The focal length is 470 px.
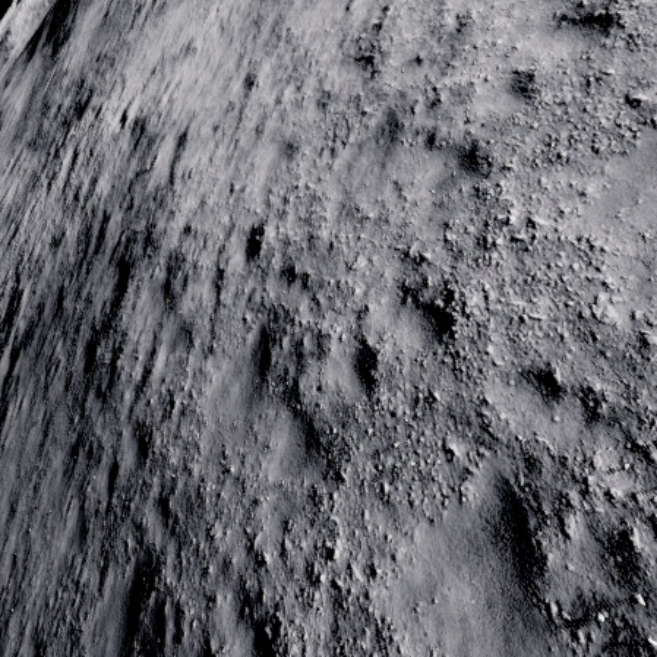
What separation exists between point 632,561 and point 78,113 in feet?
101

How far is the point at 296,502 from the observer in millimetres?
5818

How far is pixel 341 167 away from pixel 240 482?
5.11 metres

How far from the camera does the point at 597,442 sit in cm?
410

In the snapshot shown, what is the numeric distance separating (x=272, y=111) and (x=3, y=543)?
11.9 metres

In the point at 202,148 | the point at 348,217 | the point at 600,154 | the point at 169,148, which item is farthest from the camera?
the point at 169,148

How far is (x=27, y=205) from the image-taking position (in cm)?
2374

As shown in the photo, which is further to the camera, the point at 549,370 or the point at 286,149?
the point at 286,149

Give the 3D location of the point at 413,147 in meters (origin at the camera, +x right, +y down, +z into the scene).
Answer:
(1.23, -2.69, 6.77)

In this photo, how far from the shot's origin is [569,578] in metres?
3.93

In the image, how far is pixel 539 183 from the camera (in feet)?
17.3

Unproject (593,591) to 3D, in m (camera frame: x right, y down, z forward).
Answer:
(1.93, 1.91, 3.81)

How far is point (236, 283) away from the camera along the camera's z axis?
8.31 metres

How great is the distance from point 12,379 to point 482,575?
1561 cm

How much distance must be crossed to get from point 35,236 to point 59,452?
13.2 m

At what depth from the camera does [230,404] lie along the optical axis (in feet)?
23.7

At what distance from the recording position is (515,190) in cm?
543

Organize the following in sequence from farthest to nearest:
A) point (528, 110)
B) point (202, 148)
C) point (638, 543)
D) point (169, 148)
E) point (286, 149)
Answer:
1. point (169, 148)
2. point (202, 148)
3. point (286, 149)
4. point (528, 110)
5. point (638, 543)

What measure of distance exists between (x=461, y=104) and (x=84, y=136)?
71.1ft

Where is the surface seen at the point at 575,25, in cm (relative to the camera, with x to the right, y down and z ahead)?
(309, -382, 580)

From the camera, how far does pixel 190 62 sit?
613 inches

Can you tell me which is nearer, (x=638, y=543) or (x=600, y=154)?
(x=638, y=543)

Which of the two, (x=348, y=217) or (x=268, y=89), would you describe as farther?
(x=268, y=89)
